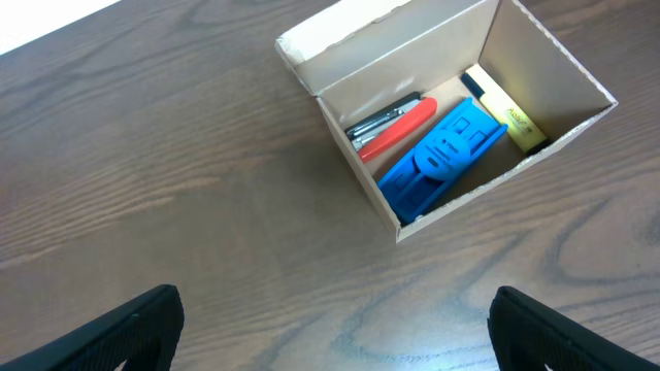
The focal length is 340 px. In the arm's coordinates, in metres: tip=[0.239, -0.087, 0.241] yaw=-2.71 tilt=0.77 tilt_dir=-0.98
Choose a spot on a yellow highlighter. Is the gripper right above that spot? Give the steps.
Yellow highlighter: pixel (528, 137)
Where the gripper would land: (370, 294)
Offset right in the image: about 0.168 m
Offset up in the image: about 0.157 m
Image right, in the arm's axes = (cos(yaw), sin(yaw)) = (cos(-2.71), sin(-2.71)) = (-0.908, -0.418)
Image up, in the arm's axes = (-sin(yaw), cos(yaw)) = (0.418, -0.908)
Move = offset right * image right + offset up * image up = 0.168 * (-0.908, -0.418) + 0.157 * (0.418, -0.908) = (-0.087, -0.213) m
New position = tip + move = (0.239, -0.087) + (-0.087, -0.213) = (0.152, -0.300) m
Distance to move = sqrt((-0.087)^2 + (-0.213)^2) = 0.230 m
Lined up (within 0.02 m)? 0.230 >= 0.02, so no
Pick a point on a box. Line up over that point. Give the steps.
Box: pixel (384, 63)
Where the gripper would land: (370, 294)
Offset right in the image: about 0.022 m
Offset up in the image: about 0.203 m
Image right, in the arm's axes = (cos(yaw), sin(yaw)) = (cos(-2.71), sin(-2.71)) = (-0.908, -0.418)
Image up, in the arm's axes = (-sin(yaw), cos(yaw)) = (0.418, -0.908)
Move = offset right * image right + offset up * image up = 0.022 * (-0.908, -0.418) + 0.203 * (0.418, -0.908) = (0.065, -0.194) m
New position = tip + move = (0.239, -0.087) + (0.065, -0.194) = (0.304, -0.281) m
Distance to move = sqrt(0.065^2 + (-0.194)^2) = 0.205 m
Already lined up (within 0.02 m)? 0.205 >= 0.02, so no
